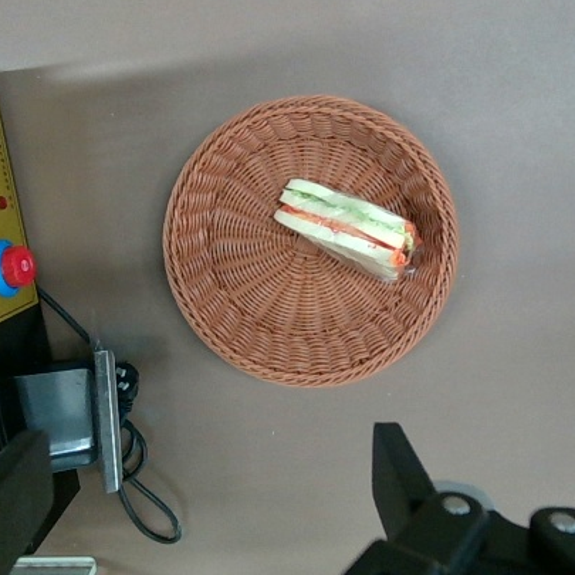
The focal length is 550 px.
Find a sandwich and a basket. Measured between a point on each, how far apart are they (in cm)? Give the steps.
Sandwich: pixel (365, 234), depth ≈ 49.0 cm
Basket: pixel (296, 318), depth ≈ 60.3 cm
Difference across the image ≈ 10.9 cm
Depth difference = 60.3 - 49.0 = 11.3 cm
Straight-line distance = √(difference across the image² + depth difference²) = √(10.9² + 11.3²) = 15.7 cm
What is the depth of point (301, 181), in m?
0.554
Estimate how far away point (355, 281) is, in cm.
59.4
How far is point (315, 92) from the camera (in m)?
0.578
